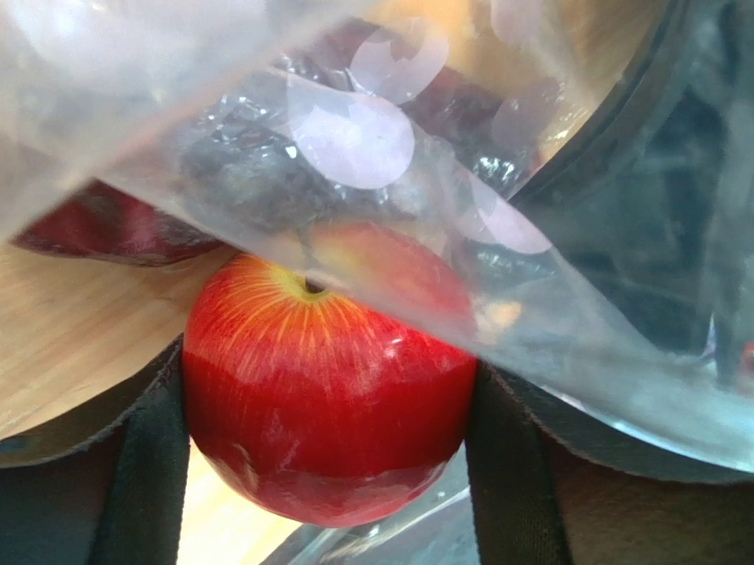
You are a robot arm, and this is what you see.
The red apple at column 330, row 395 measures 66 mm across.
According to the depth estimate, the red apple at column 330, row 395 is 105 mm from the camera.
